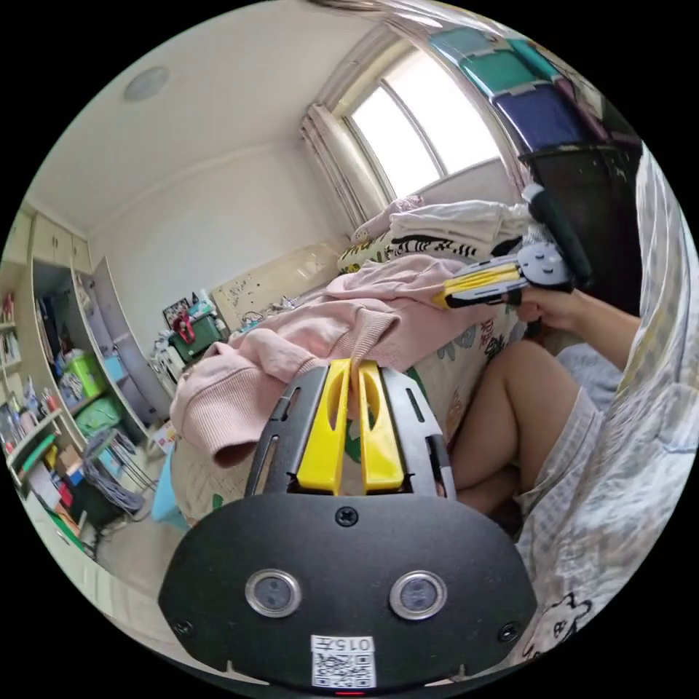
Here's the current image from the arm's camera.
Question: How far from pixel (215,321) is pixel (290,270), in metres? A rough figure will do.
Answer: 1.53 metres.

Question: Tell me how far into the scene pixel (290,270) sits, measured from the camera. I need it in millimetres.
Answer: 3317 millimetres.

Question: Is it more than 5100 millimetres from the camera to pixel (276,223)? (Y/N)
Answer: N.

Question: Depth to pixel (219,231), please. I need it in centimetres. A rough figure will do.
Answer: 262 centimetres.

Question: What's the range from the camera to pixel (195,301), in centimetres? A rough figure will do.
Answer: 254 centimetres.

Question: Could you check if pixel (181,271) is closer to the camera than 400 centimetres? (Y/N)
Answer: Y.

